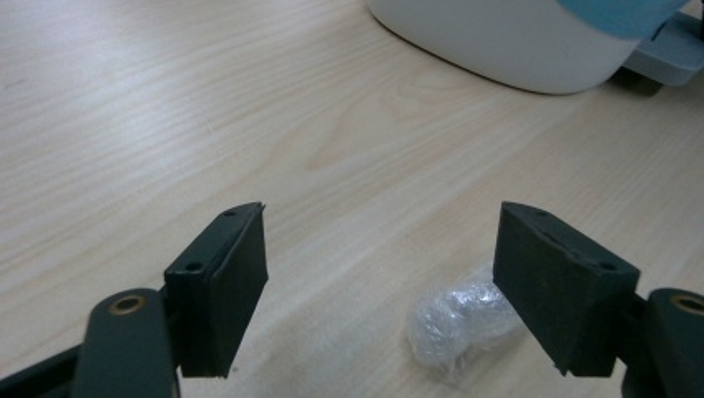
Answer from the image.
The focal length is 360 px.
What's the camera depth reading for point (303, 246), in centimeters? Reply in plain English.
From where the picture was taken, point (303, 246) is about 14.8cm away.
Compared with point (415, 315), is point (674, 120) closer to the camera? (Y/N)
N
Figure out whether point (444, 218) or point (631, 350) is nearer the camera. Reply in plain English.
Comparing point (631, 350) with point (444, 218), the nearer to the camera is point (631, 350).
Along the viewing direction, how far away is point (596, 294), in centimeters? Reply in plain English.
The depth of point (596, 294) is 6.6cm.
